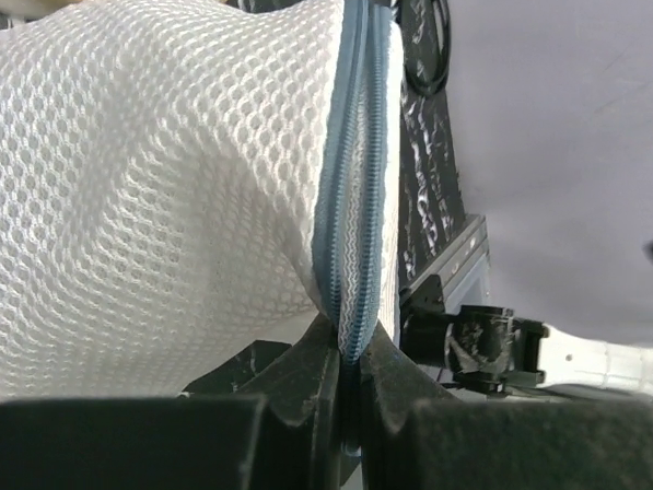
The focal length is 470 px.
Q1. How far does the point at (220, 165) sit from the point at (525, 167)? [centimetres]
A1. approx. 63 centimetres

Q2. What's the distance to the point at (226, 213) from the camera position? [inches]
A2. approx. 5 inches

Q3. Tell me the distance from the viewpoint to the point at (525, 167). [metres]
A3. approx. 0.66 metres

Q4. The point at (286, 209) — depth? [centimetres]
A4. approx. 12 centimetres

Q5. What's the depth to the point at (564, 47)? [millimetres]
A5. approx. 576 millimetres

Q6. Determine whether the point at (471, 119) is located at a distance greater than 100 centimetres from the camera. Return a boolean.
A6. false

